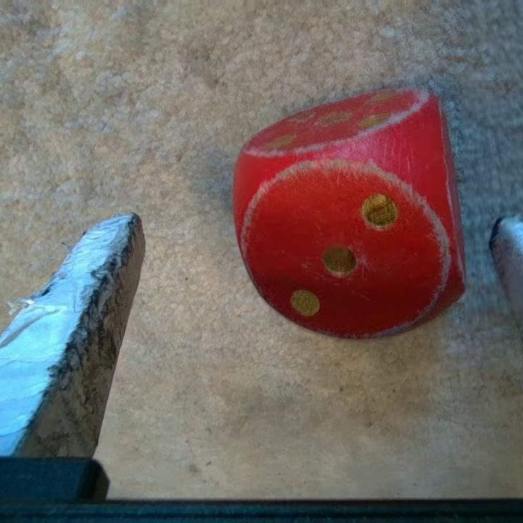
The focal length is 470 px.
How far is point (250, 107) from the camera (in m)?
0.145
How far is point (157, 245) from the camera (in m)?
0.183
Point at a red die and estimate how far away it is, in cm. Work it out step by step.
Location: (347, 200)
Edges: (237, 238), (457, 199)
Apparent size = √((457 - 237)² + (238 - 199)²) = 223 px
Real size ≈ 5.0 cm
Depth = focal length · real size / apparent size = 470 · 5.0 / 223 = 10.5 cm
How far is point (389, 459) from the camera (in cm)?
21.2
